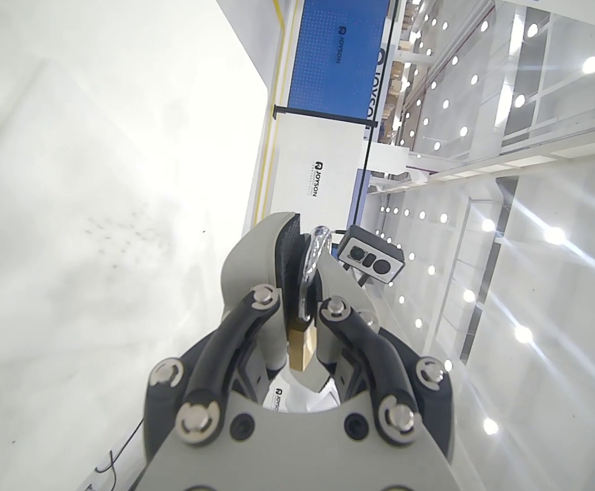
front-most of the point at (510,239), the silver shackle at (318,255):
The silver shackle at (318,255)
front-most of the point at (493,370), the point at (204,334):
The point at (204,334)
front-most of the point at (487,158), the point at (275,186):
The point at (275,186)
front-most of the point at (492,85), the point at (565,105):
The point at (565,105)
